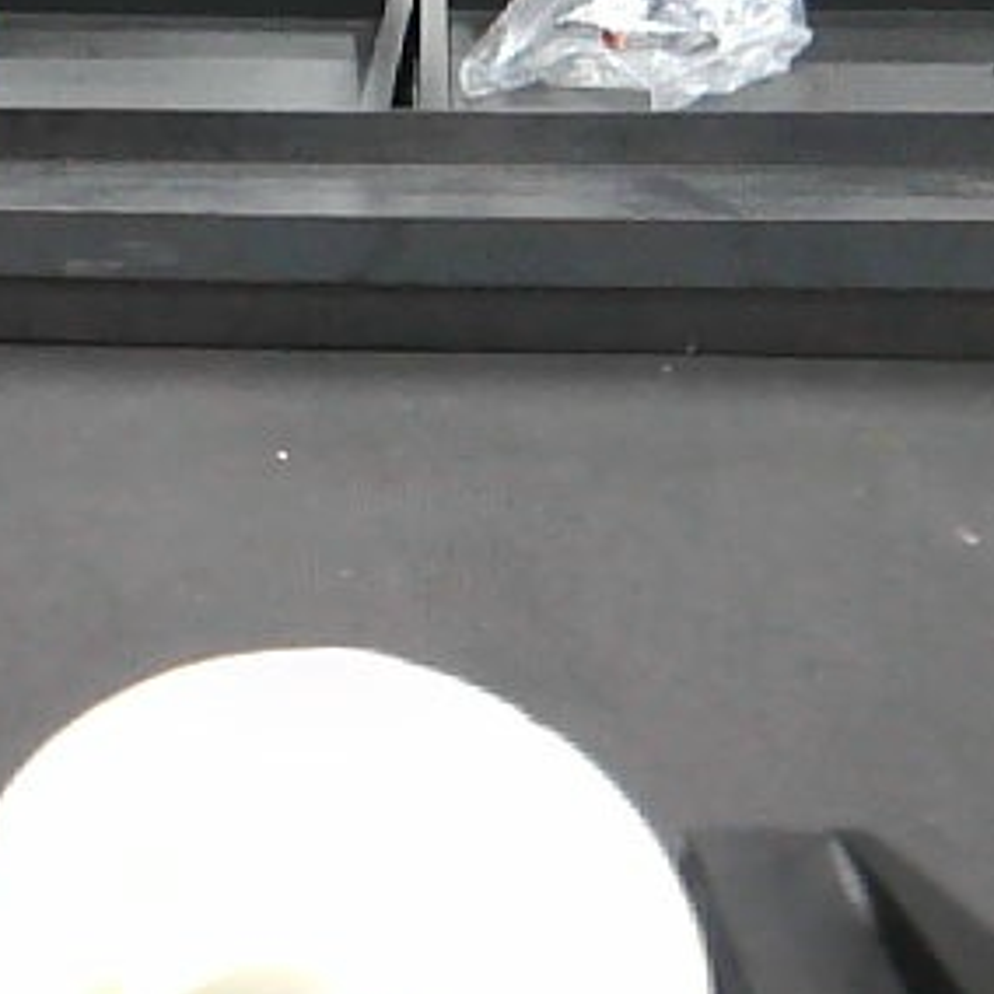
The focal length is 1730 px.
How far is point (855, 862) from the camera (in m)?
0.103
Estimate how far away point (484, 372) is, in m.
0.879
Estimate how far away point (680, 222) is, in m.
0.859
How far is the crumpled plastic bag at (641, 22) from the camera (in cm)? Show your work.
Actual size ≈ 26.5 cm
Endpoints: (497, 17), (808, 29)
Size in the image = √((808 - 497)² + (29 - 17)²) = 311 px
Depth = focal length · actual size / size in the image = 1730 · 26.5 / 311 = 147.4 cm
